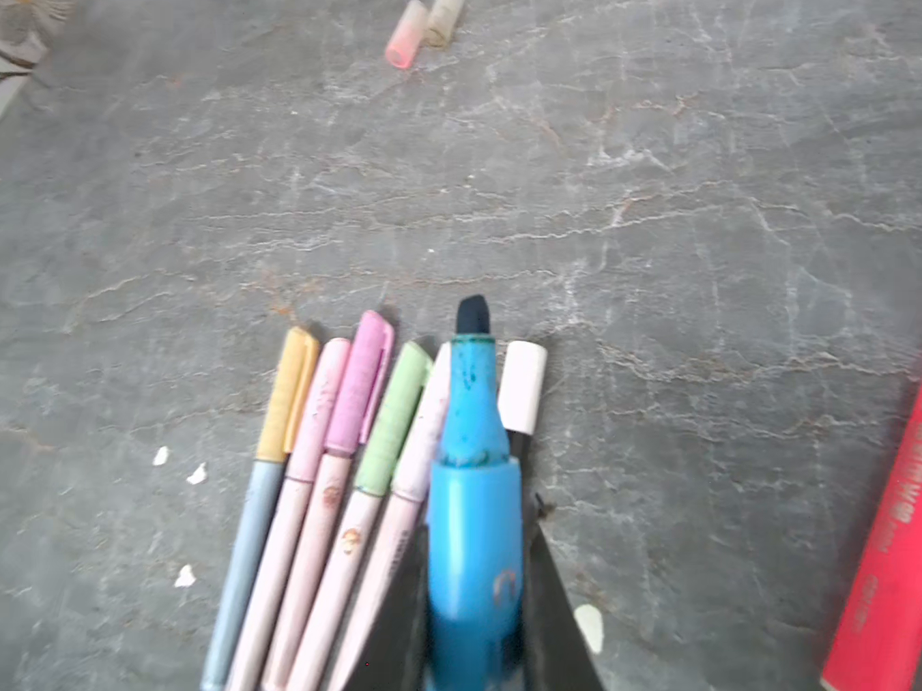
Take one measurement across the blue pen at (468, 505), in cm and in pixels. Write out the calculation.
Real span ≈ 1.6 cm
Endpoints: (429, 506), (521, 505)
Span in pixels = sqrt((521 - 429)^2 + (506 - 505)^2) = 92 px
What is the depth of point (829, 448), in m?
0.144
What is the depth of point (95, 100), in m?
0.419
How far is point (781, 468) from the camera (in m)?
0.146
